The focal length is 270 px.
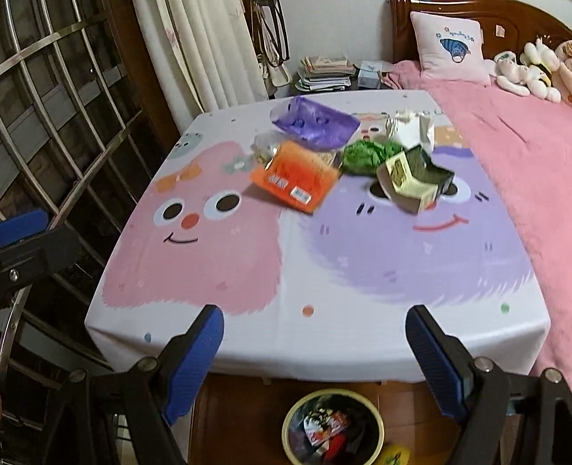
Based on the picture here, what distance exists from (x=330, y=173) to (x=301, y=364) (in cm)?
28.6

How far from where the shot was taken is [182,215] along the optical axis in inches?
17.38

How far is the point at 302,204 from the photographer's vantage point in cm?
38.2

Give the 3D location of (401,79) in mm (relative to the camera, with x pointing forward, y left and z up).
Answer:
(992, -495, 686)

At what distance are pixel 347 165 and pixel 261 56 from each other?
2.993 ft

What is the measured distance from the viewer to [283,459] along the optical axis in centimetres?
64.1

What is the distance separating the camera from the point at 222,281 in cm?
33.8

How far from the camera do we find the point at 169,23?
20.83 inches

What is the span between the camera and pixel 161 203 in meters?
0.482

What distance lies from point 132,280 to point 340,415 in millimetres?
664

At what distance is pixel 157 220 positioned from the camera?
45.1 centimetres

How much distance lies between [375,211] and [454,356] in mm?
304

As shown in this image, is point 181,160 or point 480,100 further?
point 480,100

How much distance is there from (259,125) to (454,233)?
0.473 m

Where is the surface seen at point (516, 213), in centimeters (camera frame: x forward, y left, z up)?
(44.8, -50.9, 4.3)

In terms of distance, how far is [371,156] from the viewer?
14.88 inches

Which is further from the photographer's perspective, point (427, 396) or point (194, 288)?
point (427, 396)

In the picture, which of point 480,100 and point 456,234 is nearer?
point 456,234

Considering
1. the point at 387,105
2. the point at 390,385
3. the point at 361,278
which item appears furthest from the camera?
the point at 390,385

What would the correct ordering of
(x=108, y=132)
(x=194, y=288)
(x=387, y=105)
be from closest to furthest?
1. (x=194, y=288)
2. (x=387, y=105)
3. (x=108, y=132)

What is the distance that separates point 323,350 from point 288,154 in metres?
0.291

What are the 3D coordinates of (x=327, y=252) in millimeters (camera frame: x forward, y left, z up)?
(331, -50, -24)

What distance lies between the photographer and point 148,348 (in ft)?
1.015
